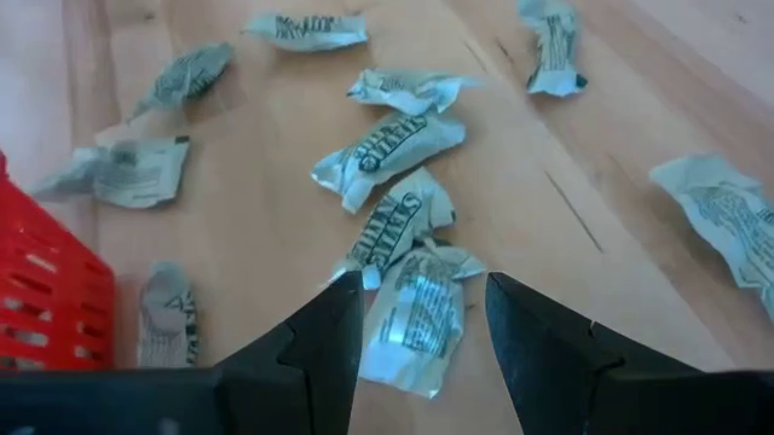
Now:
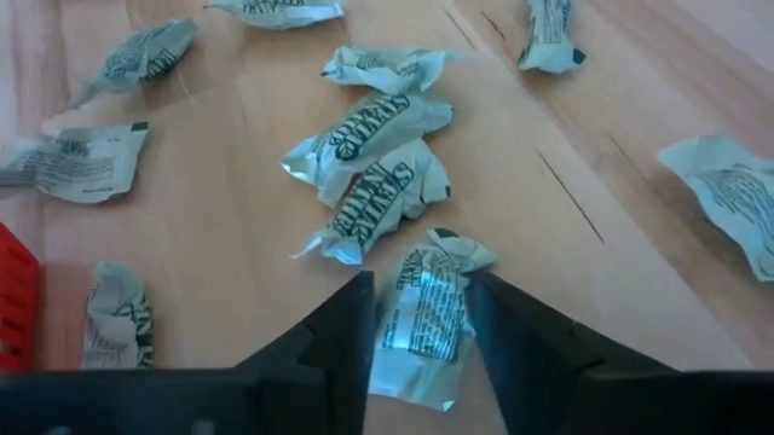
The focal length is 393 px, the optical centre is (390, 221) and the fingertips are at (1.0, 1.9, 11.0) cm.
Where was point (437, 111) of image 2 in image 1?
[451, 131]
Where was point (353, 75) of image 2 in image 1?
[376, 96]
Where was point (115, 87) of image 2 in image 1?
[163, 105]
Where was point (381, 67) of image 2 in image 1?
[402, 89]
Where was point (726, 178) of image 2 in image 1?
[712, 194]
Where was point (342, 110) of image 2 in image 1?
[366, 126]
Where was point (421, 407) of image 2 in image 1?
[410, 394]
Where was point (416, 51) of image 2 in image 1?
[434, 77]
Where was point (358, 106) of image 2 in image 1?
[380, 124]
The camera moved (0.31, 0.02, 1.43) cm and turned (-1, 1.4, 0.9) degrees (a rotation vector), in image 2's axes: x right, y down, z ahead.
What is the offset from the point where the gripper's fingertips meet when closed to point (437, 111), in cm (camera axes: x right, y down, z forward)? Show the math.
Same point in image 1: (451, 131)
Lens distortion: small
Without the rotation = (451, 131) rotated by (1, -1.4, -0.9) degrees = (440, 123)
Disparity in y = 123 − 111 = 12 px
Pixels from centre = 123 − 221 = -98 px
Depth = (focal length × move down − pixels from centre × move ahead) ÷ disparity = (393 × 0.02 − (-98) × 1.43) ÷ 12 = (7.86 − (-140.14)) ÷ 12 = 148 ÷ 12 = 12.3 cm
Right of the camera = (x − centre x) × depth ÷ focal length = (437 − 390) × 12.3 ÷ 393 = 1.5 cm
Down from the camera = (y − centre y) × depth ÷ focal length = (111 − 221) × 12.3 ÷ 393 = -3.4 cm
From the fingertips = (right, down, depth) − fingertips = (1.5, -3.4, 12.3) − (1.0, 1.9, 11.0) = (0.5, -5.3, 1.3) cm
Between the fingers? no
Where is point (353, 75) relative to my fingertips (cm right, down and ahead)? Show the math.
Same point in image 1: (376, 96)
Lens distortion: small
Without the rotation = (376, 96) rotated by (1, -1.4, -0.9) degrees = (364, 89)
Disparity in y = 89 − 75 = 14 px
Pixels from centre = 89 − 221 = -132 px
Depth = (focal length × move down − pixels from centre × move ahead) ÷ disparity = (393 × 0.02 − (-132) × 1.43) ÷ 14 = (7.86 − (-188.76)) ÷ 14 = 196.62 ÷ 14 = 14.0 cm
Right of the camera = (x − centre x) × depth ÷ focal length = (353 − 390) × 14.0 ÷ 393 = -1.3 cm
Down from the camera = (y − centre y) × depth ÷ focal length = (75 − 221) × 14.0 ÷ 393 = -5.2 cm
From the fingertips = (right, down, depth) − fingertips = (-1.3, -5.2, 14.0) − (1.0, 1.9, 11.0) = (-2.3, -7.1, 3.0) cm
Between the fingers? no
